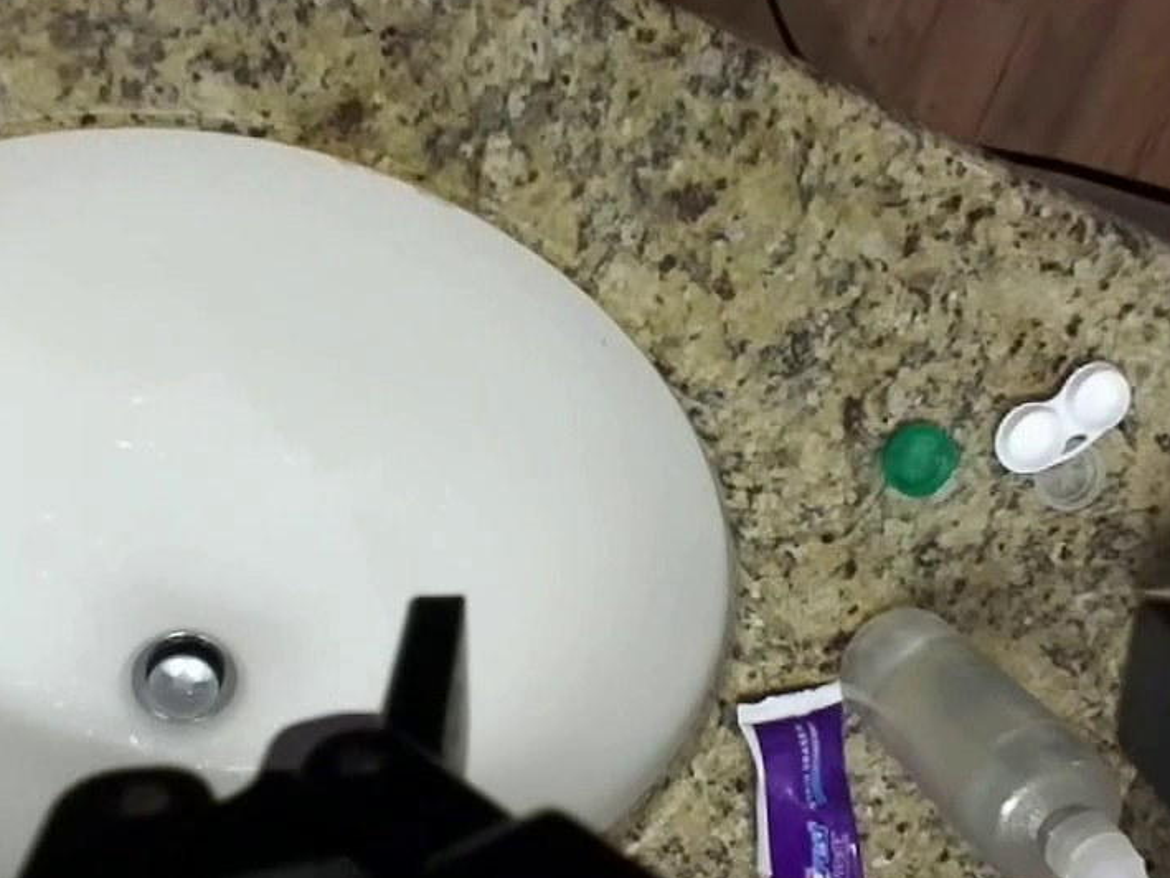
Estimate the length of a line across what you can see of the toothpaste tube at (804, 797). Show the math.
Real size ≈ 4.5 cm
Edge pixels: (755, 804), (849, 791)
Size in the image = sqrt((849 - 755)^2 + (804 - 791)^2) = 95 px
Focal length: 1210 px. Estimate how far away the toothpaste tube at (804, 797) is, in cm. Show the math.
Depth = focal length * real size / size in the image = 1210 * 4.5 / 95 = 57.3 cm
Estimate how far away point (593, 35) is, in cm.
43.4
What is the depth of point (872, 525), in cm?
52.5
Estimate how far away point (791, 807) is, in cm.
54.5
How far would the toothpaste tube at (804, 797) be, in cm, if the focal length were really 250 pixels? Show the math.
Depth = focal length * real size / size in the image = 250 * 4.5 / 95 = 11.8 cm
